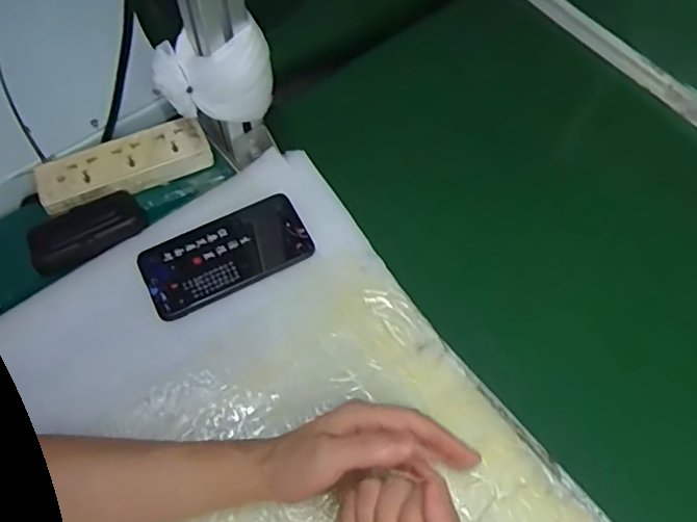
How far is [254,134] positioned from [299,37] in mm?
194

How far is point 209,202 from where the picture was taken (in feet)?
1.92

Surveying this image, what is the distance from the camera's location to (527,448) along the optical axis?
1.632ft

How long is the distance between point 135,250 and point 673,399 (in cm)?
64.0

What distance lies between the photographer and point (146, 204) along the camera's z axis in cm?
62.4

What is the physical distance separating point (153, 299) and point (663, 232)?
0.60 meters

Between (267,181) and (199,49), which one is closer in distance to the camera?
(199,49)

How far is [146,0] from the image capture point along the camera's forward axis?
2.685ft

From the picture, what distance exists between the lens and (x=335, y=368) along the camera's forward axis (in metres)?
0.52

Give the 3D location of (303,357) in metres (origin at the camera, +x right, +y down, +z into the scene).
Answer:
(-0.040, 0.086, 0.523)

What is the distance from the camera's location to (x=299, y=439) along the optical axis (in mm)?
407

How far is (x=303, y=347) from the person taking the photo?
0.53 meters

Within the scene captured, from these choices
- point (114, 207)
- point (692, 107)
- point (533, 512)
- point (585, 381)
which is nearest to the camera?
point (533, 512)

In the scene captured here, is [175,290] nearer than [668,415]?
Yes

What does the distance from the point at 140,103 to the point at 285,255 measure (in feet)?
0.77

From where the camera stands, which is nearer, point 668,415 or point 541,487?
point 541,487

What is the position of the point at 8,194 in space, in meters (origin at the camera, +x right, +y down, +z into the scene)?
(-0.341, -0.066, 0.587)

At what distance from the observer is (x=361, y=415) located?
414 millimetres

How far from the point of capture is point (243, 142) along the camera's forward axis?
59.3 cm

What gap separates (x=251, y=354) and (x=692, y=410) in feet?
1.74

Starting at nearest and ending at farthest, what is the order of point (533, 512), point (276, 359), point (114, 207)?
point (533, 512)
point (276, 359)
point (114, 207)

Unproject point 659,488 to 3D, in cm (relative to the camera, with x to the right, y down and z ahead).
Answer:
(36.3, 26.5, 68.3)

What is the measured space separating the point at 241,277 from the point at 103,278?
0.426 ft
